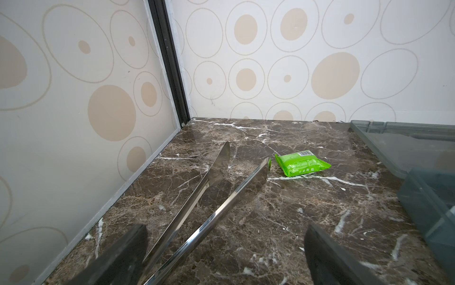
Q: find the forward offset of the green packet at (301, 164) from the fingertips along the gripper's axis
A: 0.167 m.
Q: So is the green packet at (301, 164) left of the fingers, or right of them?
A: Right.
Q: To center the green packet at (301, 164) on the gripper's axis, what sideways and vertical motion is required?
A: 0.133 m to the right and 0.068 m down.
